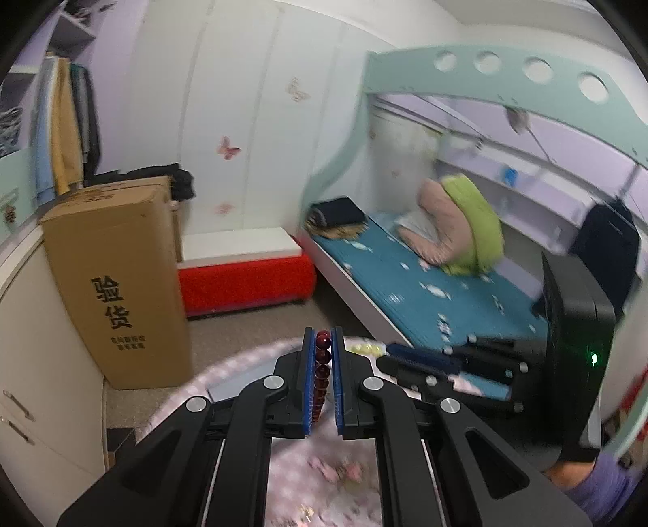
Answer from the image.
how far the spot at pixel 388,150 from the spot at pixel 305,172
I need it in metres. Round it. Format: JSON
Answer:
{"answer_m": 0.7}
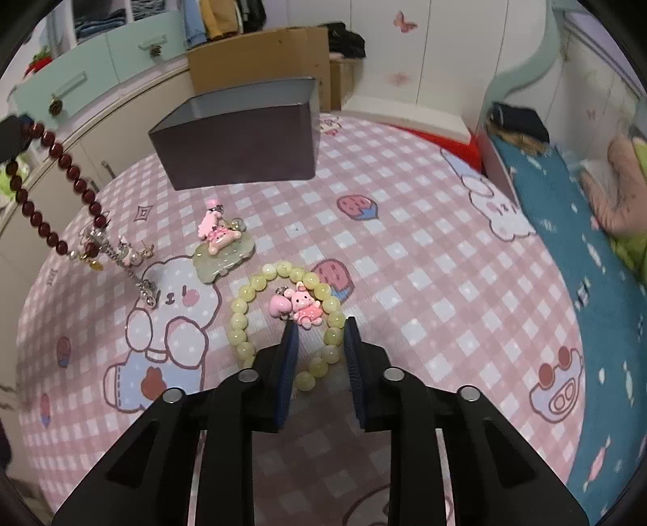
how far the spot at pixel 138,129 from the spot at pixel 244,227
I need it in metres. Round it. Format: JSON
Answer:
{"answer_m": 0.8}
